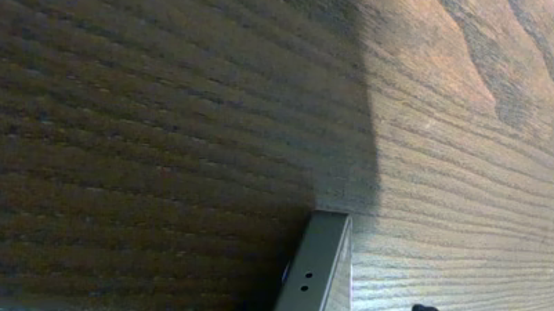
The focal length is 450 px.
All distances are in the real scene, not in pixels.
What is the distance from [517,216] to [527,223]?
0.01 m

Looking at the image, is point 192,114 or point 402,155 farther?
point 402,155

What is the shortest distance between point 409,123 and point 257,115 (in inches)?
1.65

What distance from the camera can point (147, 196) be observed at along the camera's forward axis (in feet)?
0.24

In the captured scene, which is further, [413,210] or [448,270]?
[448,270]

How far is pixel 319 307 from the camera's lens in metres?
0.07

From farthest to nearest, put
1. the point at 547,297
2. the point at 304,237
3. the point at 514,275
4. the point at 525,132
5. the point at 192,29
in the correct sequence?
the point at 547,297
the point at 514,275
the point at 525,132
the point at 304,237
the point at 192,29

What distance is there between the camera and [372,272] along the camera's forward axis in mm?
118

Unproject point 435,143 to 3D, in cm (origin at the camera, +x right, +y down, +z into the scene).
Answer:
(4.1, -0.3, 11.2)

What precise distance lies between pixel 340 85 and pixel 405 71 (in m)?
0.02

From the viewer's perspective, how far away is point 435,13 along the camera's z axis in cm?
9.4

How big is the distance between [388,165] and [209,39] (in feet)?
0.18

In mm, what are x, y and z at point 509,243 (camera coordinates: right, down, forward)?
(92, 35, 166)

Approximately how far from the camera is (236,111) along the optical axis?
3.00 inches

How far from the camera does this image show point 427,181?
0.12 meters

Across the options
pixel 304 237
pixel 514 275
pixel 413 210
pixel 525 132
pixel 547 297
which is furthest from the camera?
pixel 547 297

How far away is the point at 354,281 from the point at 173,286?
0.166 ft

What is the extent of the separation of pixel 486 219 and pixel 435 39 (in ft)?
0.25

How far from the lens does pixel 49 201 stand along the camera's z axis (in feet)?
0.21

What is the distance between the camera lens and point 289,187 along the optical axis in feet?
0.29

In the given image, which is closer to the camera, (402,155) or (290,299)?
(290,299)

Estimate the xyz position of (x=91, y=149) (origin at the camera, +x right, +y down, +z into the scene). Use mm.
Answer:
(-25, -1, 66)

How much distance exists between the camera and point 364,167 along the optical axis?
0.10 metres
